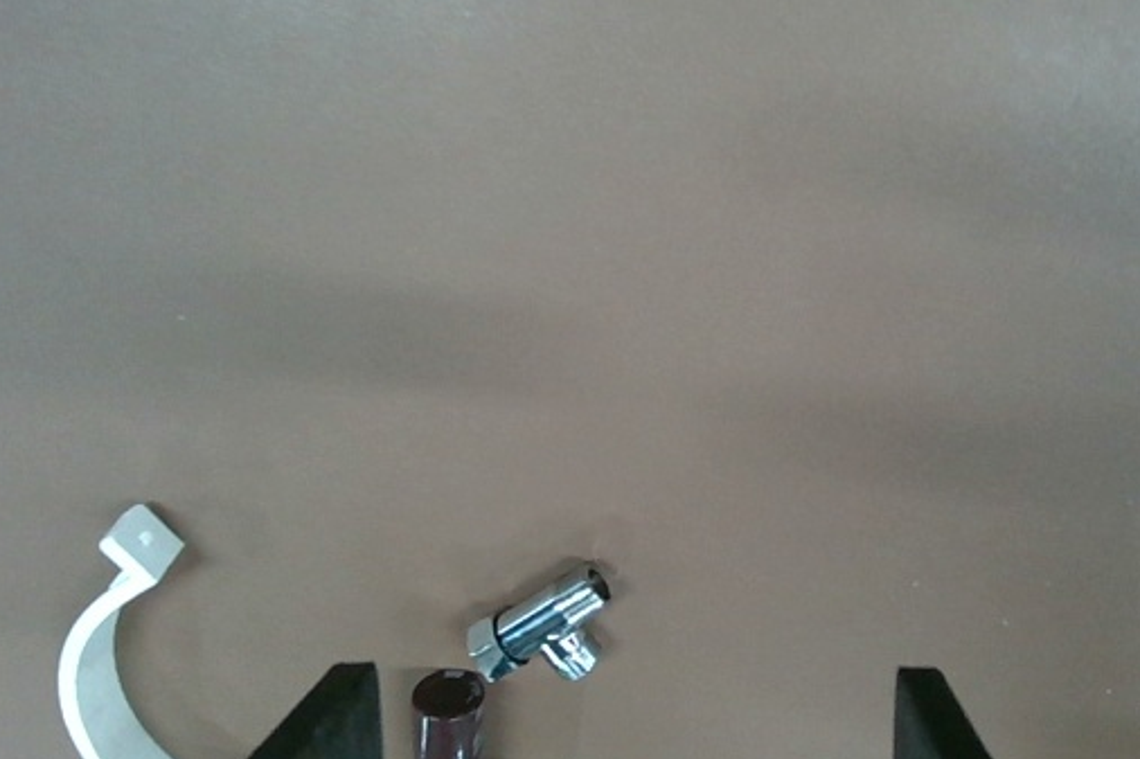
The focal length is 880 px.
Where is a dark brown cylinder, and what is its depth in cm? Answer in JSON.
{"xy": [451, 746], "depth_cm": 35.4}
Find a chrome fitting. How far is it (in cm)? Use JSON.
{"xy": [546, 627], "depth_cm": 34.0}
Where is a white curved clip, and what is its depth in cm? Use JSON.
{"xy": [100, 683], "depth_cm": 36.7}
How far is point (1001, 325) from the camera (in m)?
0.313
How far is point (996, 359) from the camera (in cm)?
31.7
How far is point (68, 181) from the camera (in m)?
0.302
